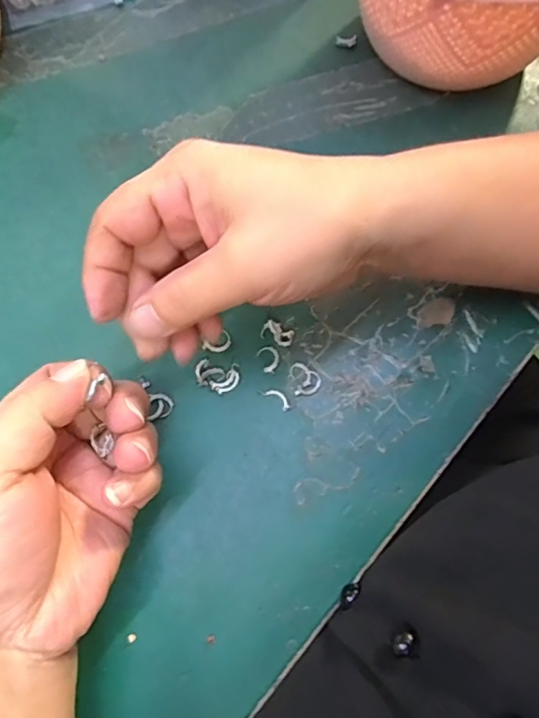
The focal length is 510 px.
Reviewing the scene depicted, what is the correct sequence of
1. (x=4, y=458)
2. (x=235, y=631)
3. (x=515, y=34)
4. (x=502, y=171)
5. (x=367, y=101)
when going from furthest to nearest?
(x=367, y=101), (x=515, y=34), (x=235, y=631), (x=502, y=171), (x=4, y=458)

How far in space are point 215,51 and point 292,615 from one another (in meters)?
0.323

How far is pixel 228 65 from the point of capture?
12.43 inches

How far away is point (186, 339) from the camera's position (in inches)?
8.61

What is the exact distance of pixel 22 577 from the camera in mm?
163

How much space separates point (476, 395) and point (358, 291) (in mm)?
78

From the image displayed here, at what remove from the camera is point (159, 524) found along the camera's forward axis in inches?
9.25

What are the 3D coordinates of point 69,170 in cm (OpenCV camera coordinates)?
(-11.9, -11.2, 30.1)

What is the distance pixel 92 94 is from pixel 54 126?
0.030 meters

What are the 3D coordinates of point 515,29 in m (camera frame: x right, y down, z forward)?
(0.117, -0.157, 0.241)

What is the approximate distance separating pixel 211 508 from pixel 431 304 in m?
0.151

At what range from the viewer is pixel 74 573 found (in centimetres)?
18.1

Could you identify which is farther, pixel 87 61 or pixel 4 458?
pixel 87 61

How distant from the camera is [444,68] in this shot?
27.1 cm

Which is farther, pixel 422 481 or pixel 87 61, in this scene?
pixel 87 61

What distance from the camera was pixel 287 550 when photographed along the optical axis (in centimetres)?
22.9

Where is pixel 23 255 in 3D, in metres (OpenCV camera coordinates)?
(-0.138, -0.058, 0.285)

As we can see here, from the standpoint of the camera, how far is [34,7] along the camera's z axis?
0.331 m

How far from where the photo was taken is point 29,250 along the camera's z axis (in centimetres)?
28.7

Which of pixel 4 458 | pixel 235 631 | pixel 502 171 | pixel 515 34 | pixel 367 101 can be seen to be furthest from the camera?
pixel 367 101

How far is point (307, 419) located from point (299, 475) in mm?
27

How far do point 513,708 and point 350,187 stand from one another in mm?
166
